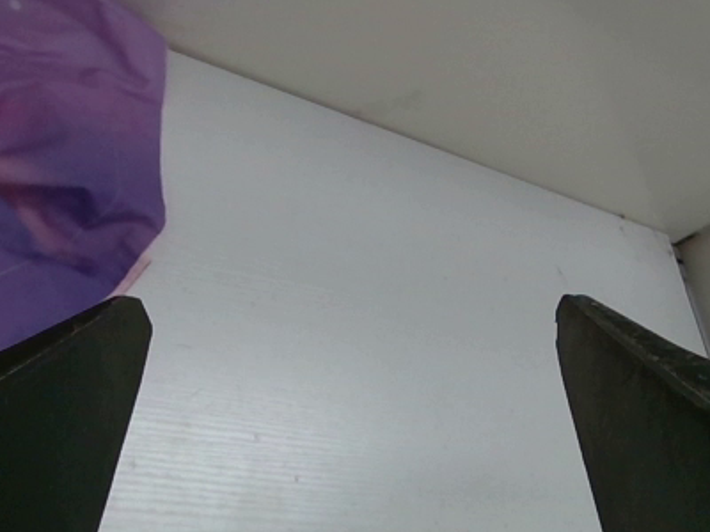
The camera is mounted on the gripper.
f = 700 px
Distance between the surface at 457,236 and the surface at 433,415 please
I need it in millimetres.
About 201 mm, straight-line.
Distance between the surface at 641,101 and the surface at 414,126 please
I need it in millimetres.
About 243 mm, straight-line.
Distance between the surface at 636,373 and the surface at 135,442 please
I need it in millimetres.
About 395 mm, straight-line.
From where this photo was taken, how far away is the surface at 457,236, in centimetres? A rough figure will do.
I'd say 71 cm.
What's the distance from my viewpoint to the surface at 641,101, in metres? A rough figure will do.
About 0.72 m.
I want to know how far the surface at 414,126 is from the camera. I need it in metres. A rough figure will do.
Its depth is about 0.73 m.
